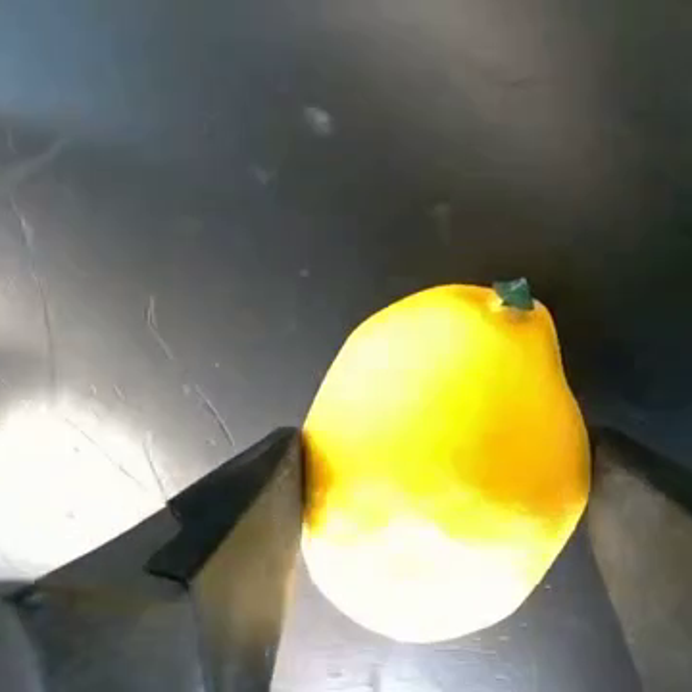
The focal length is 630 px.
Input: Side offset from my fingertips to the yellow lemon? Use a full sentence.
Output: The lateral offset of the yellow lemon from the gripper fingertips is 0.2cm left.
